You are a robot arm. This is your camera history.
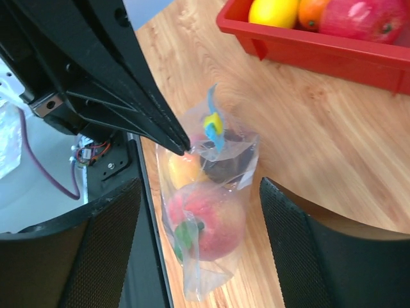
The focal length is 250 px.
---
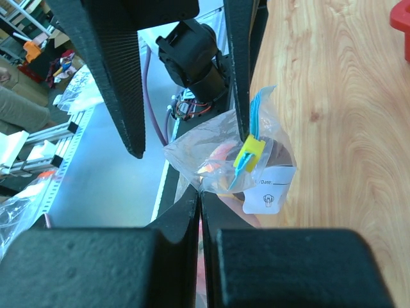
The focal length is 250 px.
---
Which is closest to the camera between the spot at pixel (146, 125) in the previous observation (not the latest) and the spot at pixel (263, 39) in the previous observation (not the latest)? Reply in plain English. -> The spot at pixel (146, 125) in the previous observation (not the latest), by the look of it.
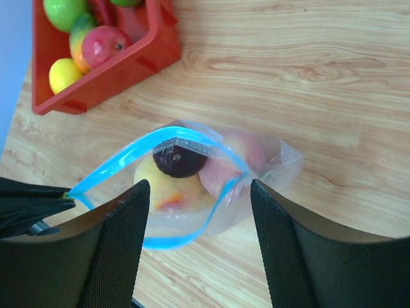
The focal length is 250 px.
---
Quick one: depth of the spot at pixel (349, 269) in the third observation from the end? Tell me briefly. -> Close to 60mm.
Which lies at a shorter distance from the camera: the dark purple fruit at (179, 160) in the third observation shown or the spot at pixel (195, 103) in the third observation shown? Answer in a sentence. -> The dark purple fruit at (179, 160) in the third observation shown is nearer the lens.
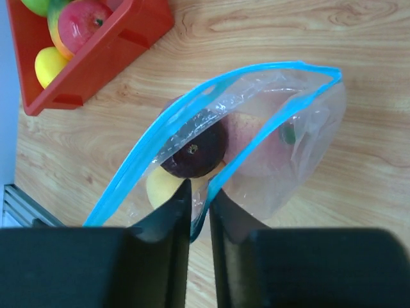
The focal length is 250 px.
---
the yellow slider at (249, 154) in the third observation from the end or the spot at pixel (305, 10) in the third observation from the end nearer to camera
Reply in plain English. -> Looks like the yellow slider at (249, 154) in the third observation from the end.
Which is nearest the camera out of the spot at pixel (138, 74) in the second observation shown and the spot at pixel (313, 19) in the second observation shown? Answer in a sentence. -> The closer one is the spot at pixel (138, 74) in the second observation shown.
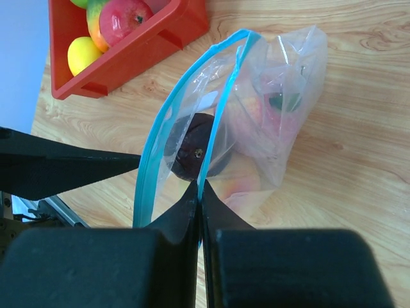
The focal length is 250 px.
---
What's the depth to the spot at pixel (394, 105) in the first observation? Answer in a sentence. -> It's roughly 267mm from the lens.
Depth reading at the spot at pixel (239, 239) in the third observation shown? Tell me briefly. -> Maybe 295mm.
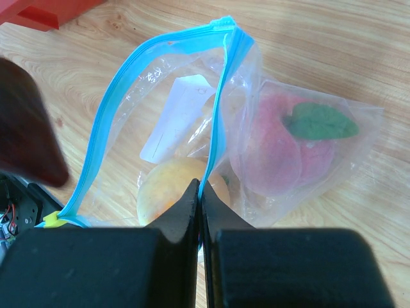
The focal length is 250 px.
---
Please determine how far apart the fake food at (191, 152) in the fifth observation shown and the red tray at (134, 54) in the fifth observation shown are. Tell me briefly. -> 231mm or so.
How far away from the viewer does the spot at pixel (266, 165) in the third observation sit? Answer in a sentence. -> I'd estimate 276mm.
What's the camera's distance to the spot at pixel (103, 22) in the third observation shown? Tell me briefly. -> Maybe 477mm.
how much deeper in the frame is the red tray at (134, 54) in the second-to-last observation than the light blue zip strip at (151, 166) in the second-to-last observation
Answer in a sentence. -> My estimate is 187mm.
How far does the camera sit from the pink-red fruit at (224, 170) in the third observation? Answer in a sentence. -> The depth is 238mm.
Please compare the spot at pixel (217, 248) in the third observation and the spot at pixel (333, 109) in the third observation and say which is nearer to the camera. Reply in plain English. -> The spot at pixel (333, 109) in the third observation, by the look of it.
